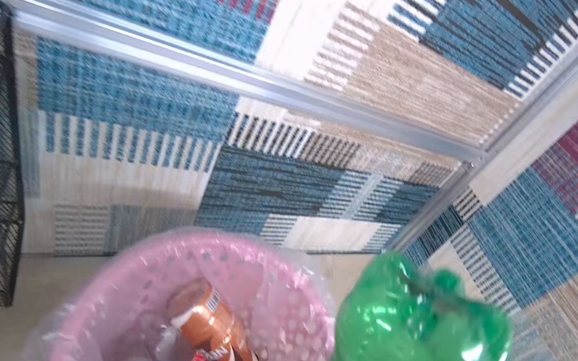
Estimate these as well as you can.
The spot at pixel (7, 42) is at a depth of 37 cm.
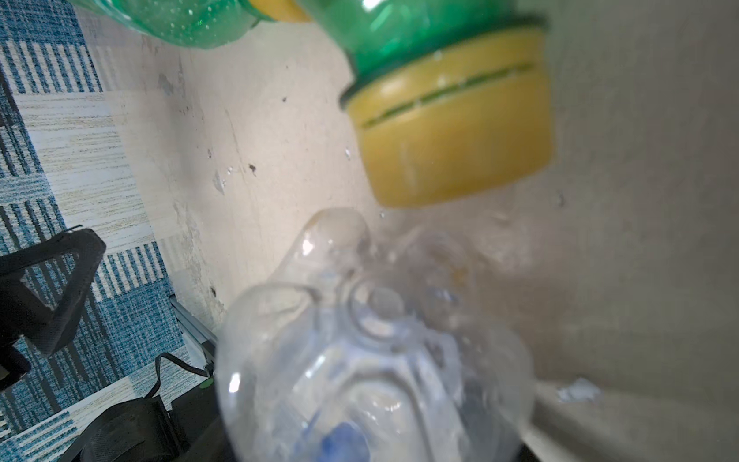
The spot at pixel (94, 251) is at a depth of 18 cm.
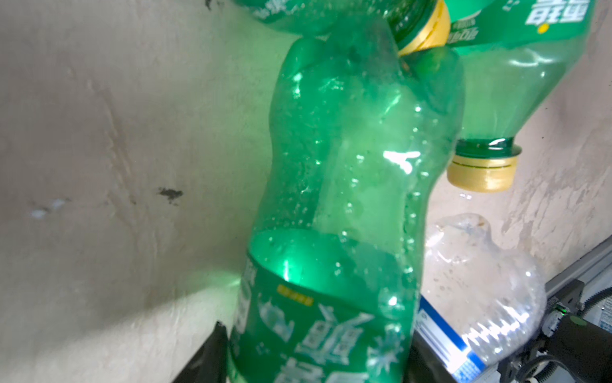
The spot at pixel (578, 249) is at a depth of 36 cm.
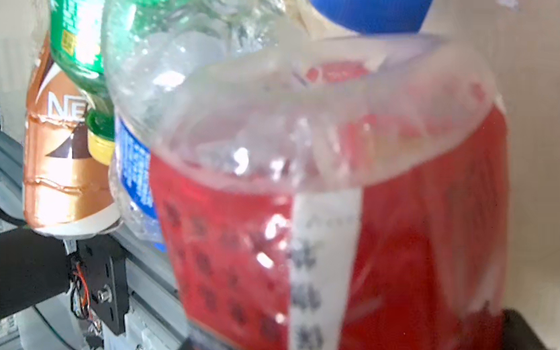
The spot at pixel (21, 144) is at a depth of 57 cm.
